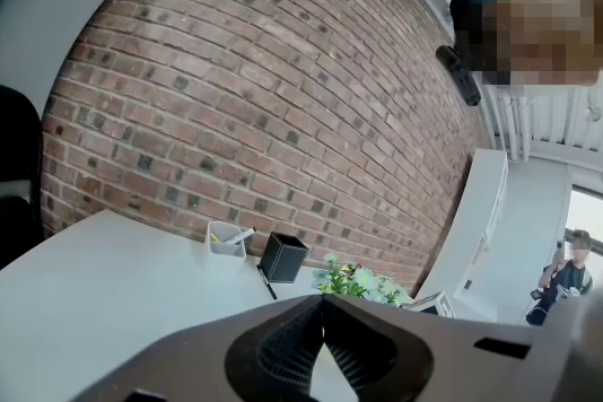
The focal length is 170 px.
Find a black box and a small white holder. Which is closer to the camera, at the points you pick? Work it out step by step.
Black box: at (283, 255), depth ≈ 42.9 cm
Small white holder: at (228, 258), depth ≈ 35.4 cm
Compare the depths: 35.4 < 42.9
Closer: small white holder
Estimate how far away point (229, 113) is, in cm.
41.0
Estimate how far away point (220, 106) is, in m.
0.393
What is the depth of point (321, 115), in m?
0.527
